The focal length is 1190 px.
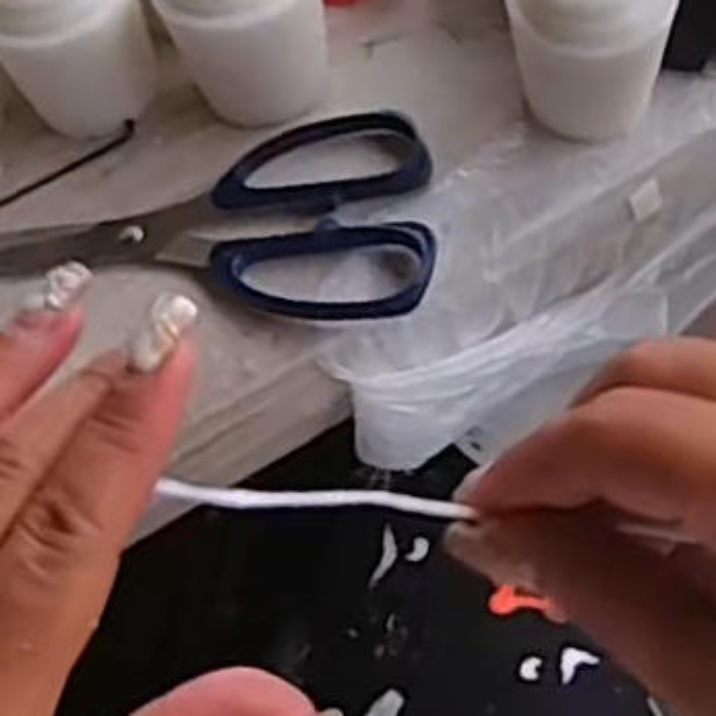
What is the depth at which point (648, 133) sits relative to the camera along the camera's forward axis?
0.418 m

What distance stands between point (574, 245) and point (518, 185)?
0.099 feet

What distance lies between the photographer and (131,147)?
1.495ft

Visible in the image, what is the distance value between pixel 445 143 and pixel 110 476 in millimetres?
237

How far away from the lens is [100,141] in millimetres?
460

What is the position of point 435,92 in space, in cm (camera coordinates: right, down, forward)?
(2.9, -10.1, 44.6)

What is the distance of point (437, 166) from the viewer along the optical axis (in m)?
0.425

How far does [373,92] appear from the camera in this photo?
17.75 inches

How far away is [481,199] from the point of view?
418 mm

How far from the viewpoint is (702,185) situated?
0.437 meters

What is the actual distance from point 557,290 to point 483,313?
1.40 inches

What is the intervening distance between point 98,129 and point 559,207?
0.570ft

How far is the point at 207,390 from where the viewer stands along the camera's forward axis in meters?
0.403

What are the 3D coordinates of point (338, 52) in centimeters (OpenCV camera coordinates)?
(-0.8, -12.0, 46.3)

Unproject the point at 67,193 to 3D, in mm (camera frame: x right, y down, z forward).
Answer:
(-104, -61, 447)

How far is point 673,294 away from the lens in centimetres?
50.5
